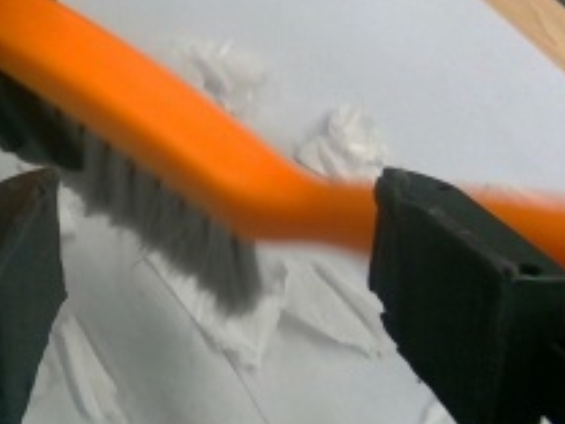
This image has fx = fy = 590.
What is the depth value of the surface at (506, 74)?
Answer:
39.7 cm from the camera.
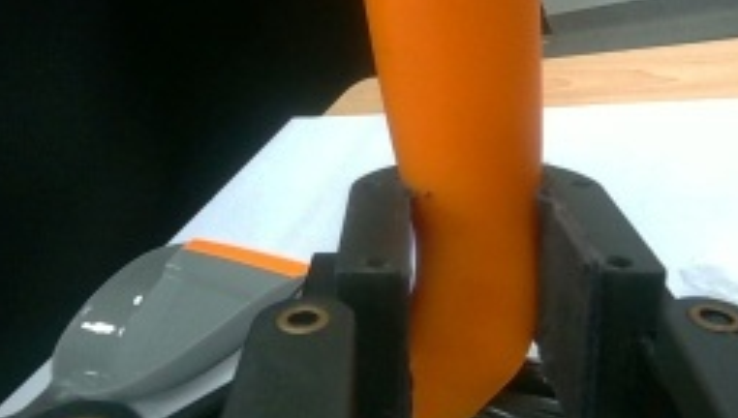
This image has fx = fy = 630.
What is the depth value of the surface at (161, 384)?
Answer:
40.6 cm from the camera.
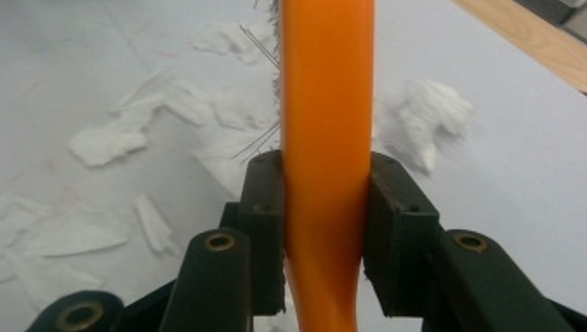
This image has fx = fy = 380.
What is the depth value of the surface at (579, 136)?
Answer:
30.0 cm from the camera.
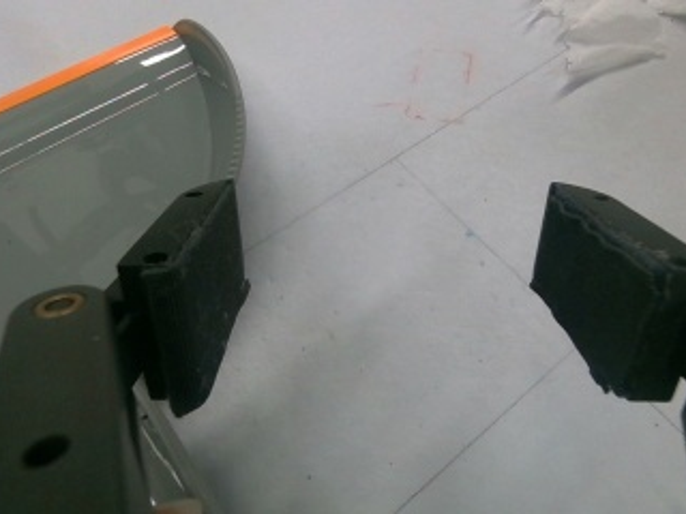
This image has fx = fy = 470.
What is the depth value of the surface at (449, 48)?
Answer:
20.8 cm from the camera.
